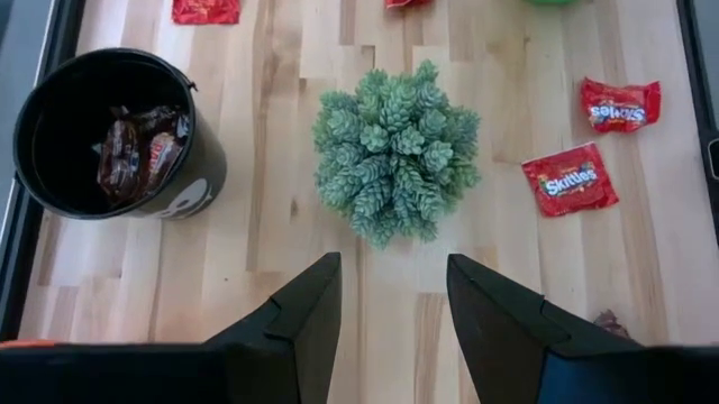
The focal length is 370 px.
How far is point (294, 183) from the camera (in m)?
0.397
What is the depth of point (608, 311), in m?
0.356
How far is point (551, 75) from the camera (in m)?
0.417
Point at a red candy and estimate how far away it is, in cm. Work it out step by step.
Pixel: (570, 183)
Edges: (535, 193), (606, 172)
Size in pixels = √((606 − 535)² + (193 − 172)²) = 74 px
Real size ≈ 8.2 cm
Depth = focal length × real size ÷ size in pixels = 370 × 8.2 ÷ 74 = 41.0 cm
